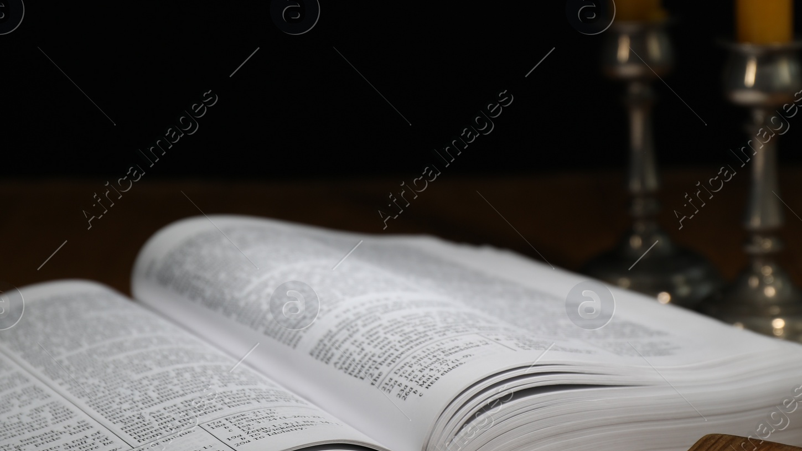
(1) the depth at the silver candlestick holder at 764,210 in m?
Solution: About 0.703 m from the camera.
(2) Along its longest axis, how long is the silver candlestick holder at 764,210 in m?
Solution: It's 0.104 m long.
